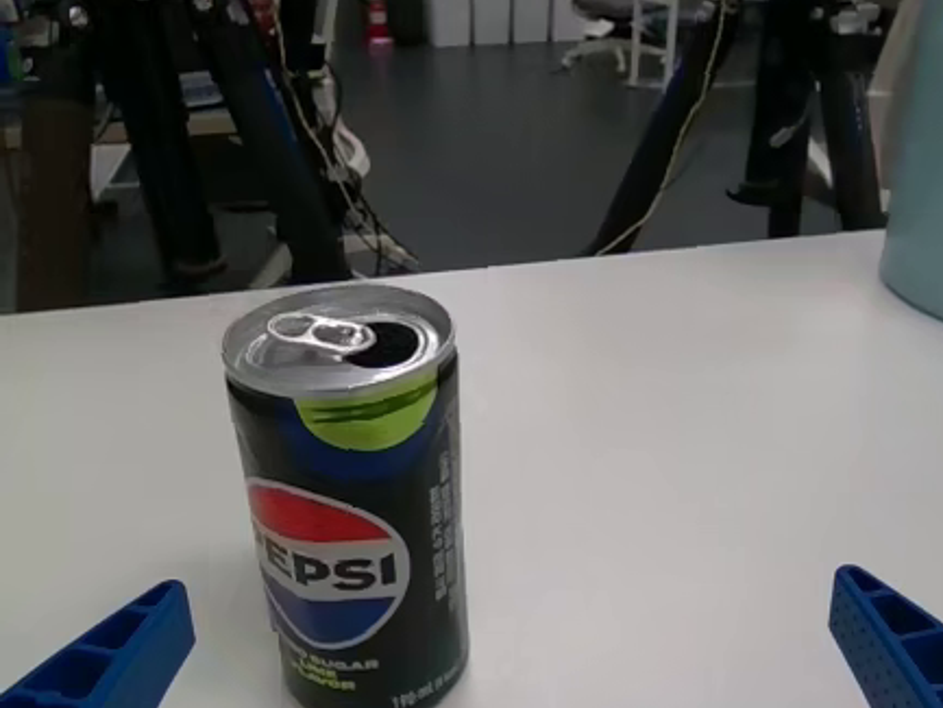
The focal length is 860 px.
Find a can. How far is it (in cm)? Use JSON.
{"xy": [349, 432], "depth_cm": 17.7}
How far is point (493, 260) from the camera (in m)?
2.771
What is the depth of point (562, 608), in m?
0.257
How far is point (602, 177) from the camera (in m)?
3.541
